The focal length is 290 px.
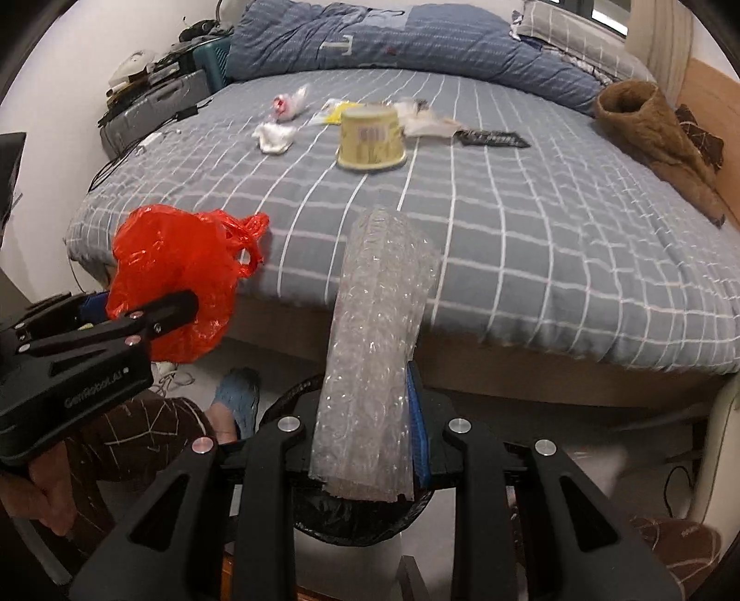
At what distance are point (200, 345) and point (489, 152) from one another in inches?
16.10

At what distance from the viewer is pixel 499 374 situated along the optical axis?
341 mm

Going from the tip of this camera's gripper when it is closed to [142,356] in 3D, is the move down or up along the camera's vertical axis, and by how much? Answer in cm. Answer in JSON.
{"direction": "up", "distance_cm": 1.7}

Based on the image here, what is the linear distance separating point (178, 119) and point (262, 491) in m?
0.970

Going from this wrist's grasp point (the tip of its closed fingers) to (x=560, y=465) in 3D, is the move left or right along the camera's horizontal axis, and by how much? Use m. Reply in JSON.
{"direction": "right", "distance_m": 0.045}

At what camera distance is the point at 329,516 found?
368 millimetres

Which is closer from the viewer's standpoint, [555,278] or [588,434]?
[555,278]

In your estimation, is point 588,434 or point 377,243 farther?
point 588,434

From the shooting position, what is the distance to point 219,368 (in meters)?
0.715

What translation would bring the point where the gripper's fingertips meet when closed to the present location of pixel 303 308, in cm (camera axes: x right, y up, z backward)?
(-7.2, 3.0, -14.2)

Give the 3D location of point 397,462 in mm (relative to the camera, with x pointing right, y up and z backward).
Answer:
(6, -50, -78)

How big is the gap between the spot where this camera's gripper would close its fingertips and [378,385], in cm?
4.6

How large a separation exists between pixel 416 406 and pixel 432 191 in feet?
0.789

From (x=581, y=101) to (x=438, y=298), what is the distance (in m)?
1.023

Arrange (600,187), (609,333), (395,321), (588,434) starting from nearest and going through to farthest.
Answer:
(395,321)
(609,333)
(600,187)
(588,434)

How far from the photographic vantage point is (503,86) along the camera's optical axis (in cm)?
70.6

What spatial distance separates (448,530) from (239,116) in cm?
107.0

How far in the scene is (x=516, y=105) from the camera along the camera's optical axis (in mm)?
569

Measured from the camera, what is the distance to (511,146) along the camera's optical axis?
1.168 ft

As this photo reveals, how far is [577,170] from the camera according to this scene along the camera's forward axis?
1.104ft

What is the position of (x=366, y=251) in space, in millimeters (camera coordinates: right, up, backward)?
(-4, 20, -111)

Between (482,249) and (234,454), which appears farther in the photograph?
(482,249)

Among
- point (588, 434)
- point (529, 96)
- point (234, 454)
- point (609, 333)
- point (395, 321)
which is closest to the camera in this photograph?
point (234, 454)

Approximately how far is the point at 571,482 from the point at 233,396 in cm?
72.8

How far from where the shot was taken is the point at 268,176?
0.301 metres

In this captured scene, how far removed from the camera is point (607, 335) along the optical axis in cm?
21.3

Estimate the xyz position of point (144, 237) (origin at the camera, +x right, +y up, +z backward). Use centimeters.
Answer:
(-10.6, 2.9, -9.6)
